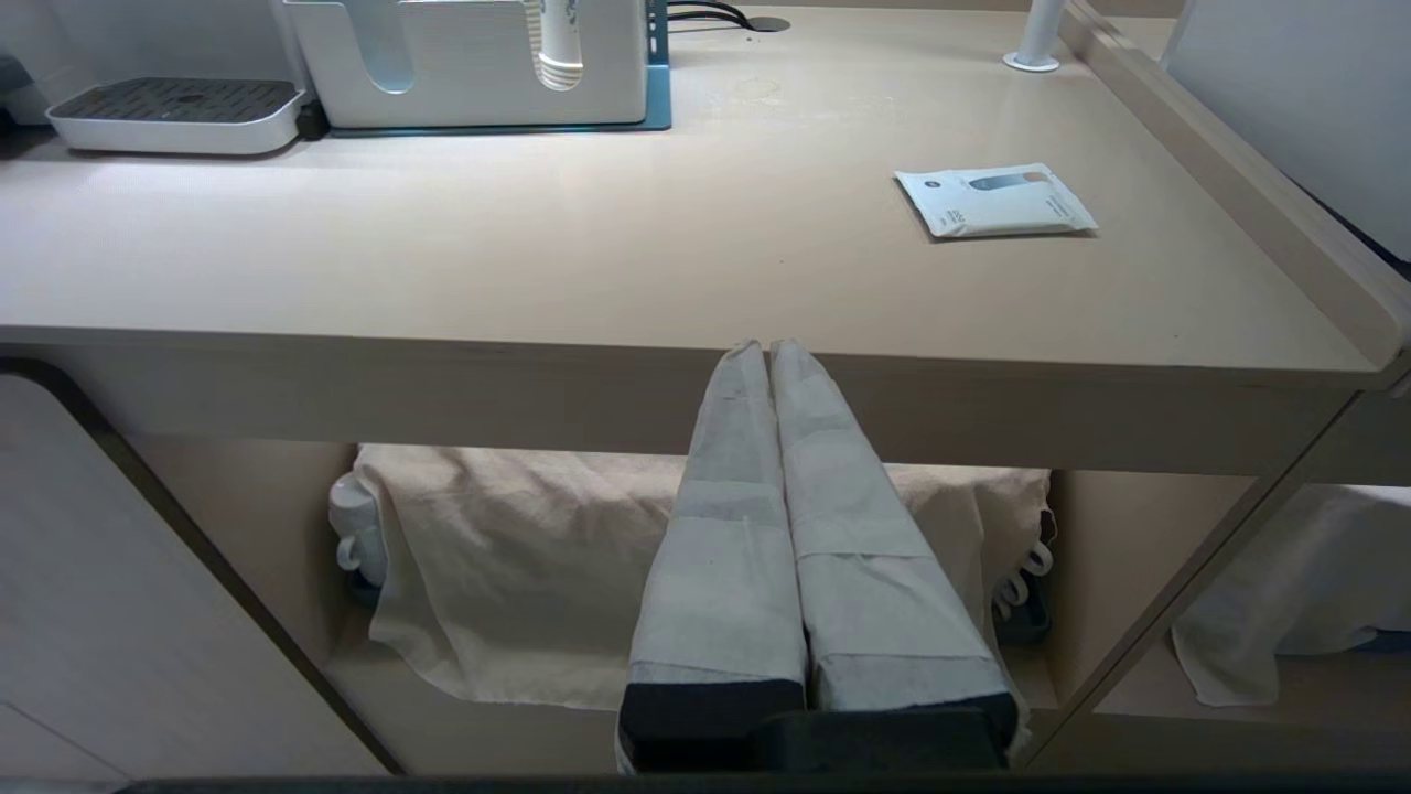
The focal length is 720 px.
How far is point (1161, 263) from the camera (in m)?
0.484
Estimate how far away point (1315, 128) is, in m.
0.525
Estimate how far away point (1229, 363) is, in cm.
41.2
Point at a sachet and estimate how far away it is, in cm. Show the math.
Pixel: (993, 202)
Endpoints: (913, 206), (1076, 196)
Apparent span = √((1076 - 913)² + (206 - 196)²) = 163 px
True span ≈ 12.3 cm
Depth = focal length × true span / apparent span = 720 × 12.3 / 163 = 54.3 cm
